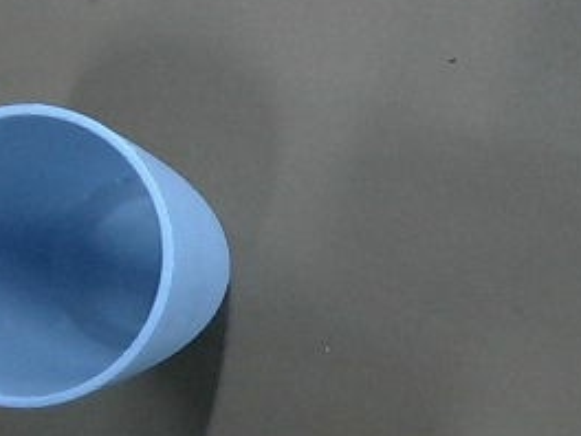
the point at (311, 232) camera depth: 14.1 in
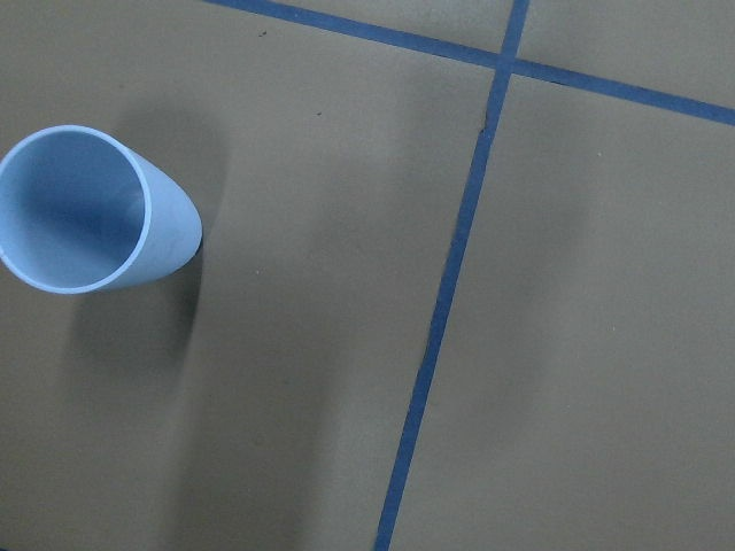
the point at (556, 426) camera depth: 13.2 in
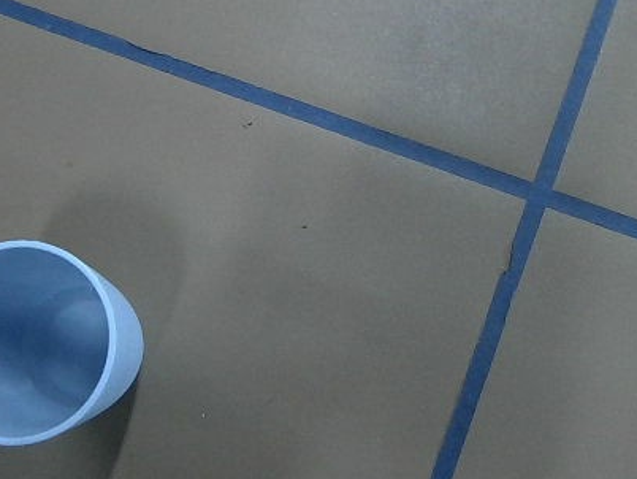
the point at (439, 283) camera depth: 15.1 in
